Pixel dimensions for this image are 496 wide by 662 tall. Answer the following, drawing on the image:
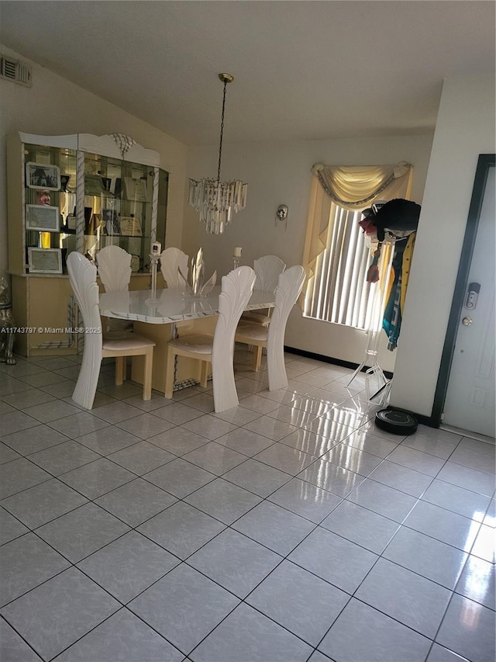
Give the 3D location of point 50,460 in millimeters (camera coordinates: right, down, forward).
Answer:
(-1123, 737, 2564)

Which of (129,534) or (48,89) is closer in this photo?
(129,534)

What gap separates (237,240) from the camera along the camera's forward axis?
570 cm

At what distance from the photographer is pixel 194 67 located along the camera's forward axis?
3.64m

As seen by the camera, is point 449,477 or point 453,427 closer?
point 449,477

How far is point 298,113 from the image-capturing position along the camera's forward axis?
14.0 feet

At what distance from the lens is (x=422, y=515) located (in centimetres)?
240

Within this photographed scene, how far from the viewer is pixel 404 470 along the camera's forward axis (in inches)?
112

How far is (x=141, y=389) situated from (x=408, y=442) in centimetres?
215

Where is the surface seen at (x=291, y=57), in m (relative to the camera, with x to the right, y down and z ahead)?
(0.31, -1.94, 3.21)

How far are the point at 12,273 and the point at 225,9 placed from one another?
296 centimetres

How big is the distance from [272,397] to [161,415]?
1.06 metres

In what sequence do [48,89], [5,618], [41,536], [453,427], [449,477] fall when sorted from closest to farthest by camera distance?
[5,618] → [41,536] → [449,477] → [453,427] → [48,89]

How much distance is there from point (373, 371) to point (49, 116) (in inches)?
157

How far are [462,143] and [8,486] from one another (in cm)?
358

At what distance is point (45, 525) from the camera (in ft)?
6.66

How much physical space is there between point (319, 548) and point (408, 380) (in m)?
1.94

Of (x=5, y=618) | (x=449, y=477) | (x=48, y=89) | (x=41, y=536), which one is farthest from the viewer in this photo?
(x=48, y=89)

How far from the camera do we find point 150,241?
525 cm

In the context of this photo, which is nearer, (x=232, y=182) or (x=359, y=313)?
(x=232, y=182)

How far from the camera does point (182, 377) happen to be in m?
3.86

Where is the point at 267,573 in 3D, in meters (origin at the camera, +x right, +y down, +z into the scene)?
(0.08, 1.01, 1.88)

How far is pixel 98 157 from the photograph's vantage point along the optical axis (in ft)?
14.8
